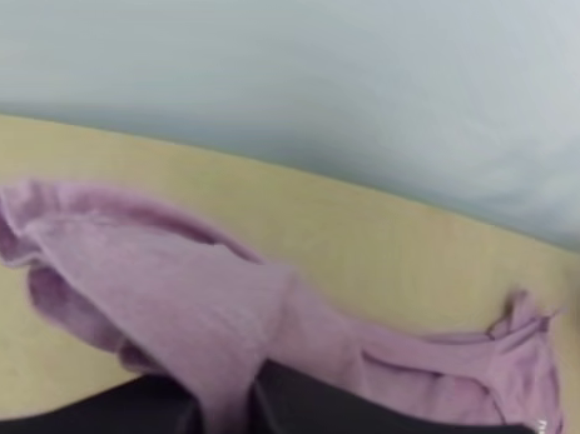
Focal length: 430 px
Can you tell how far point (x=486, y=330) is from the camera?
around 44.4 cm
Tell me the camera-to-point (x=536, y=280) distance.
around 53.4 cm
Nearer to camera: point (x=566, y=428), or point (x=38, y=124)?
point (x=38, y=124)
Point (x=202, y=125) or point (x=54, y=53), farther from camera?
point (x=202, y=125)
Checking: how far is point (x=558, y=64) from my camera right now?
around 34.3 cm
